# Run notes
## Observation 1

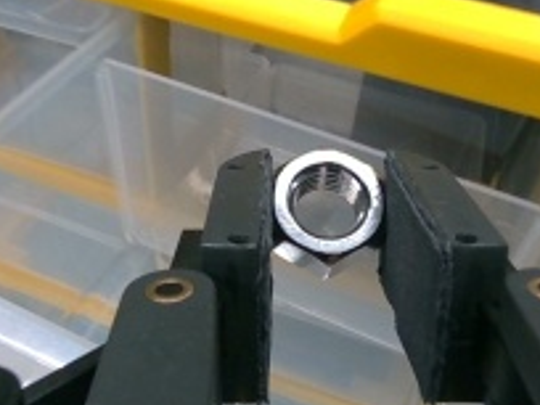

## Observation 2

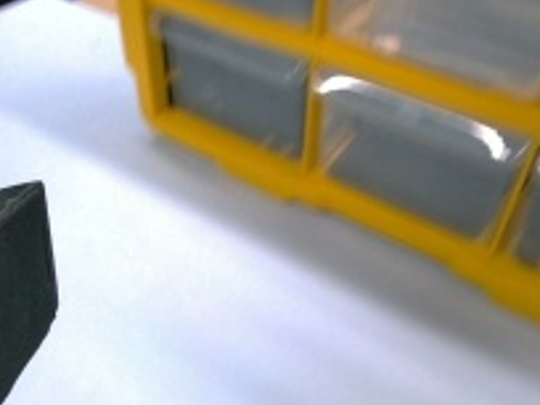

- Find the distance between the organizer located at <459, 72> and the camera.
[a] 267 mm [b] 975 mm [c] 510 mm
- a
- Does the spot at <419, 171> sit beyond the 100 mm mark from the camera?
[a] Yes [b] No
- a
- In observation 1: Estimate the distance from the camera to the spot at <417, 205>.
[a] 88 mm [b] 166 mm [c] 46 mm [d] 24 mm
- a
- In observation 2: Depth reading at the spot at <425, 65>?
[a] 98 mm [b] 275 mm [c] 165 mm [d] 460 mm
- b
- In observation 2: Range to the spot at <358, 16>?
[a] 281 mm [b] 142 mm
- a
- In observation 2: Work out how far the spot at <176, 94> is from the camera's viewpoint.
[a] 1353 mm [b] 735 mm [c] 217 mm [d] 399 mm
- d
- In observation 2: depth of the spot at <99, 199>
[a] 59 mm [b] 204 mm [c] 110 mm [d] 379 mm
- d
